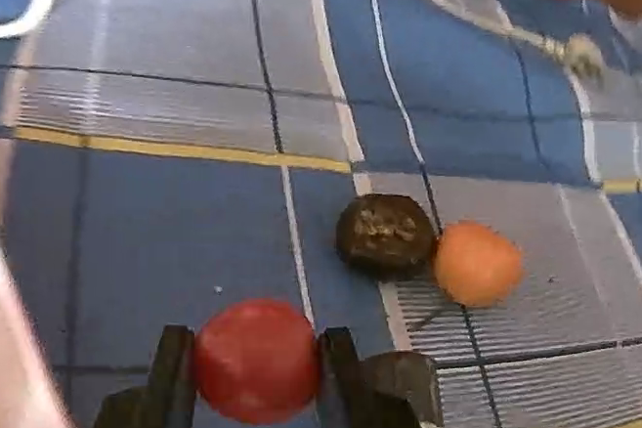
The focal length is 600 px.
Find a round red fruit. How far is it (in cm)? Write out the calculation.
Location: (254, 361)
Edges: (256, 298), (256, 425)
Size in pixels = 425 - 298 = 127 px
Physical size: about 2.6 cm
Depth = focal length * physical size / size in pixels = 600 * 2.6 / 127 = 12.3 cm
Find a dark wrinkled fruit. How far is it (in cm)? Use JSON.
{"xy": [386, 235], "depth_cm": 25.4}
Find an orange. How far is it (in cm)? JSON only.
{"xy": [476, 265], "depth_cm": 24.4}
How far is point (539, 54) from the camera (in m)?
0.371
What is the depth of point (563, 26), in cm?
46.7
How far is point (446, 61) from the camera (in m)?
0.365
